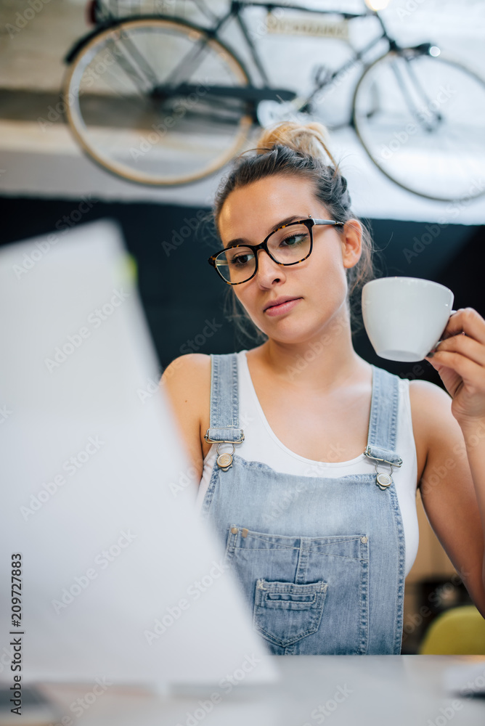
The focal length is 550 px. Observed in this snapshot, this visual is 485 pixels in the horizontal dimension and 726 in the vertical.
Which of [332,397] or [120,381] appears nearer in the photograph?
[332,397]

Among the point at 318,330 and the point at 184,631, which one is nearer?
the point at 184,631

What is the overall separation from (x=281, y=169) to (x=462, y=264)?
64.3 inches

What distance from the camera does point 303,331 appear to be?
1.08 m

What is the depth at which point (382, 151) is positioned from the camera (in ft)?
9.03

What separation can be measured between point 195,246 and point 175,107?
30.3 inches

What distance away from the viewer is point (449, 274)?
2.51 metres

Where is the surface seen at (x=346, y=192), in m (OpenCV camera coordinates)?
(0.25, -0.41, 1.30)

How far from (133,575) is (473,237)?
7.22ft

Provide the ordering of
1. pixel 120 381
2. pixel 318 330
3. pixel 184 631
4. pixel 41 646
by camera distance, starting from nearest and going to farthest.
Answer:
1. pixel 41 646
2. pixel 184 631
3. pixel 318 330
4. pixel 120 381

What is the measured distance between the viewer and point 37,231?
242 centimetres

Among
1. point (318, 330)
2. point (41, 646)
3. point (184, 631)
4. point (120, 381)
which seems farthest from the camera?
point (120, 381)

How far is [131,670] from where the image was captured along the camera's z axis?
2.36 feet

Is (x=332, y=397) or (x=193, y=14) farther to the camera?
(x=193, y=14)

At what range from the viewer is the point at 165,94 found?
262cm

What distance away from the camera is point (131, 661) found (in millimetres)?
781

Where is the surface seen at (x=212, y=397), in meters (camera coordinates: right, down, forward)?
(-0.06, 0.07, 1.14)

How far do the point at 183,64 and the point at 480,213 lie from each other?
1.66 meters

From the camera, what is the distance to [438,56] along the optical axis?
266 centimetres

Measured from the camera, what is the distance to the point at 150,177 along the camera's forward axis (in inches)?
103

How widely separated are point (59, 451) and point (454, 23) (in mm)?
2874

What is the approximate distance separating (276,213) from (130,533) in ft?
2.44

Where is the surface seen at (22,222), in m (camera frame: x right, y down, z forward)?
(-0.97, -0.62, 2.42)
